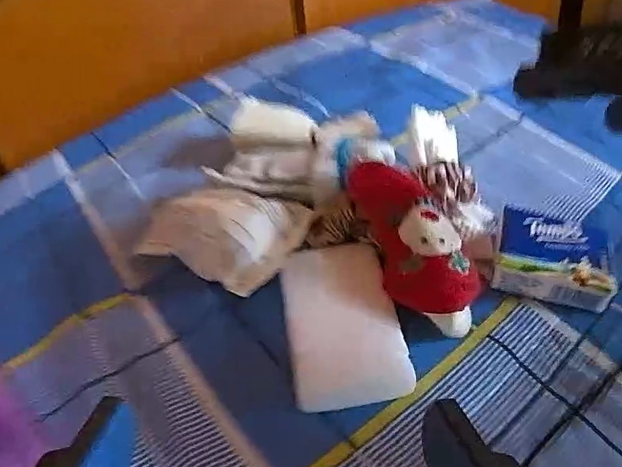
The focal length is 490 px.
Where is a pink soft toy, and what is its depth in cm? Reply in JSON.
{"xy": [431, 275], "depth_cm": 23.3}
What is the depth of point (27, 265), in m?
0.320
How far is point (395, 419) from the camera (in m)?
0.221
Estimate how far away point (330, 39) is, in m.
0.509
